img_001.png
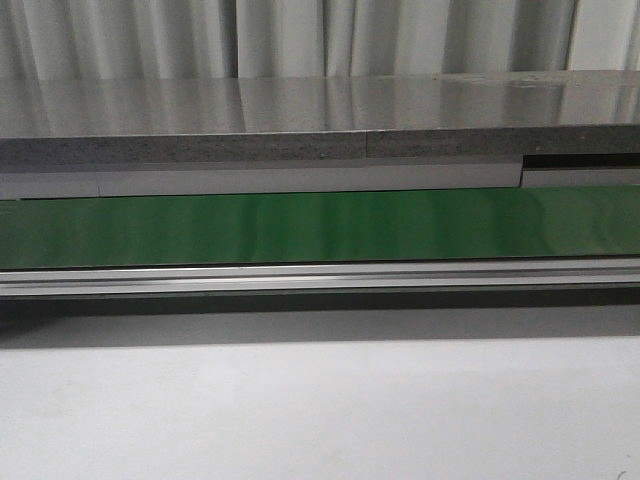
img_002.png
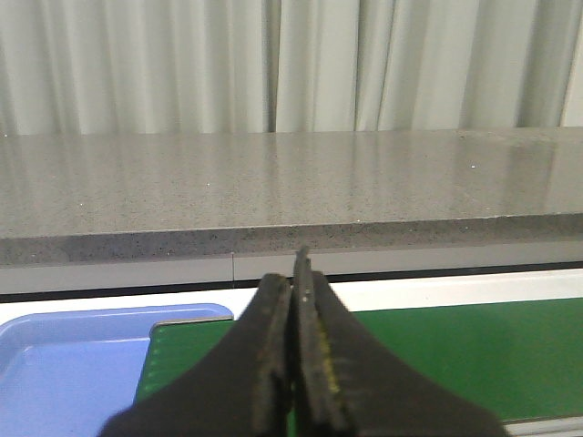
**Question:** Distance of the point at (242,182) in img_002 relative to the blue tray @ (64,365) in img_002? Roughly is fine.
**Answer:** 38 cm.

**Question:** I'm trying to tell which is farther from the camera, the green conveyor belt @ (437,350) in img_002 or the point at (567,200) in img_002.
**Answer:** The point at (567,200) in img_002.

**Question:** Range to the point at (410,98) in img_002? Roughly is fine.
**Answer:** 111 cm.

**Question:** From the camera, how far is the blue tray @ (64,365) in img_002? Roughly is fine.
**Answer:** 46 cm.

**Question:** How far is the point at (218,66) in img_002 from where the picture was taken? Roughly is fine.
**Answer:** 101 cm.

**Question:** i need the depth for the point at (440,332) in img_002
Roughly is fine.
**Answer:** 43 cm.

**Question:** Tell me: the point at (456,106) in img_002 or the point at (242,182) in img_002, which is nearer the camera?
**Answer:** The point at (242,182) in img_002.

